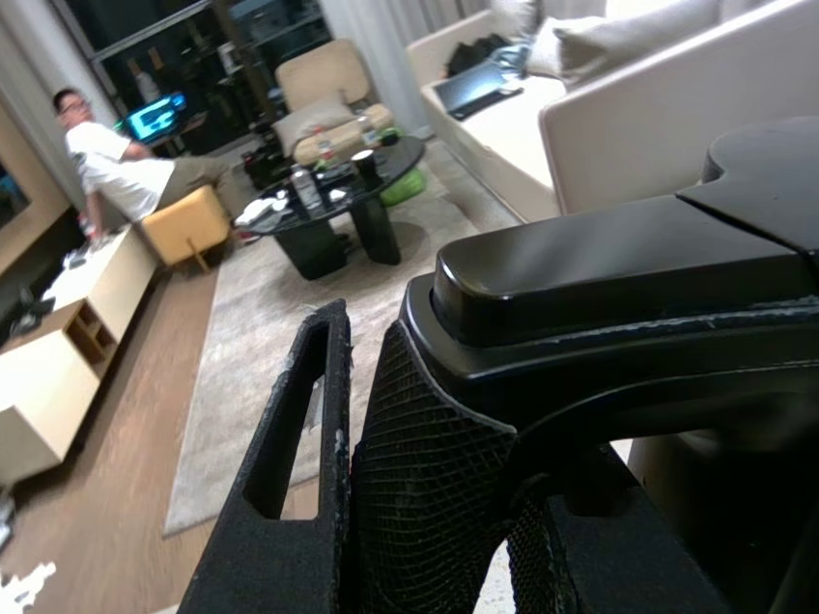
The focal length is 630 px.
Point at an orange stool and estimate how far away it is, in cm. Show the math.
Location: (183, 223)
Edges: (157, 254), (229, 214)
Apparent size = √((229 − 157)² + (254 − 214)²) = 82 px
Physical size ≈ 46.2 cm
Distance = focal length × physical size ÷ apparent size = 630 × 46.2 ÷ 82 = 355.0 cm
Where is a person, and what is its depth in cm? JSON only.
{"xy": [111, 168], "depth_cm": 340.8}
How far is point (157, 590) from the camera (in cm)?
173.4
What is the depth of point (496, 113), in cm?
267.4
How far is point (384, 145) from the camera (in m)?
2.97
